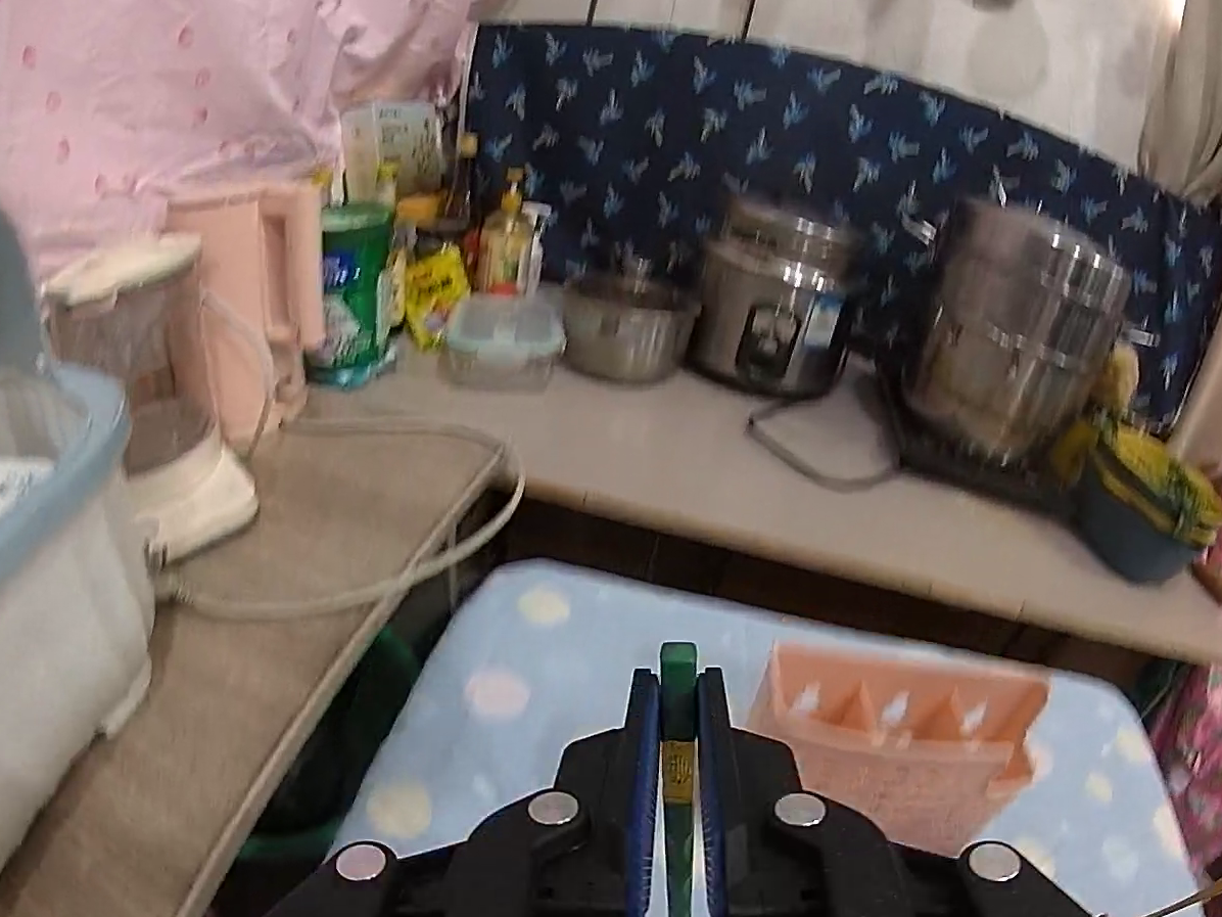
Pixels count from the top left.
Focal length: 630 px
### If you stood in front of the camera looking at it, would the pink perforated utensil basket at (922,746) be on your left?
Yes

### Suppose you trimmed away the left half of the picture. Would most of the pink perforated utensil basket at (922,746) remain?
Yes

